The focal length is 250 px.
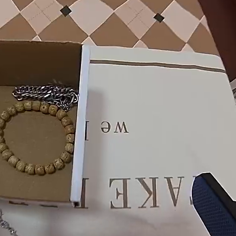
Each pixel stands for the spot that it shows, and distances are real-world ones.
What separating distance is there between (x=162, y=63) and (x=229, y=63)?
29.52 inches

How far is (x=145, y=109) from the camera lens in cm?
25.4

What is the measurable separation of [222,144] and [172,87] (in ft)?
0.274

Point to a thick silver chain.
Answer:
(47,93)

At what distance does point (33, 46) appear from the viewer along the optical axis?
189 mm

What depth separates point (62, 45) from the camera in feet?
0.625

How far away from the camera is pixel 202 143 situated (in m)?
0.250

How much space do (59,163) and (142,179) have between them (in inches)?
3.03

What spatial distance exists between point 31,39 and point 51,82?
0.237 feet

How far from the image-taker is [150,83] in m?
0.267

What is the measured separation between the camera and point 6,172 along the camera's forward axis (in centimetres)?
20.9

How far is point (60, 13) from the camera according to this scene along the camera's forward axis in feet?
0.945

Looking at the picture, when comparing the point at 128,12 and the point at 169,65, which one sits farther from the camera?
the point at 128,12

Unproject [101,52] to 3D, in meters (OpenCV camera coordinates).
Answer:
(-0.018, -0.073, 0.273)

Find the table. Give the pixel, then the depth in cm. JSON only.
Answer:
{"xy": [49, 6], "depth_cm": 29.1}

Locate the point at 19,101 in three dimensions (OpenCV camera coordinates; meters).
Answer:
(-0.098, -0.016, 0.237)

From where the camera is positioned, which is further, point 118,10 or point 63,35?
point 118,10

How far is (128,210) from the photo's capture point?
21.4 centimetres

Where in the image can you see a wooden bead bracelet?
(35, 137)

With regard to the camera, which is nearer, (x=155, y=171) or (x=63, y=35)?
(x=155, y=171)
